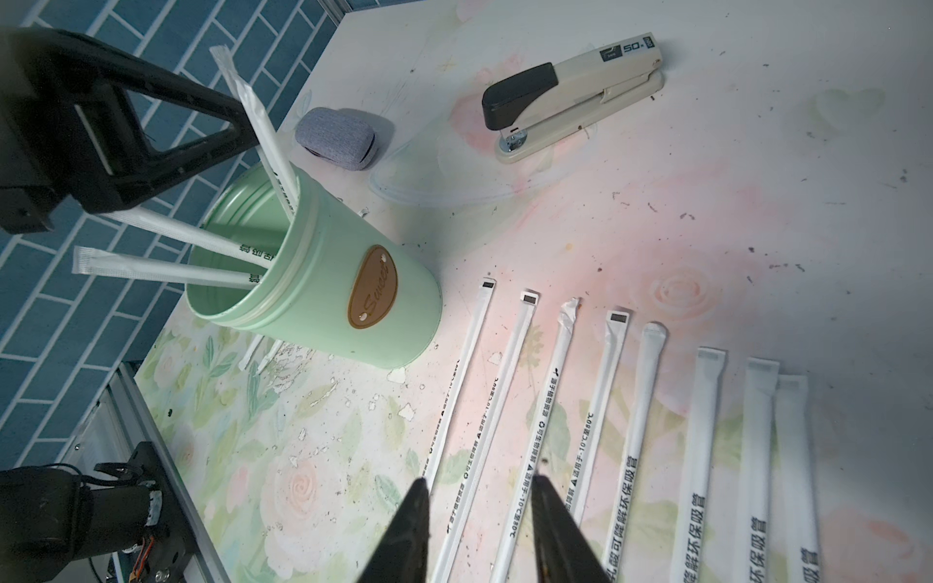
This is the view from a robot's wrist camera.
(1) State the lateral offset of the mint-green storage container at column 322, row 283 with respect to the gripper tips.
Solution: Roughly 3.6 inches left.
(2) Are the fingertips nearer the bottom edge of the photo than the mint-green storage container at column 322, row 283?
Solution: Yes.
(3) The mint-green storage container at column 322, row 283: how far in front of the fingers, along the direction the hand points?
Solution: Something like 4.6 inches.
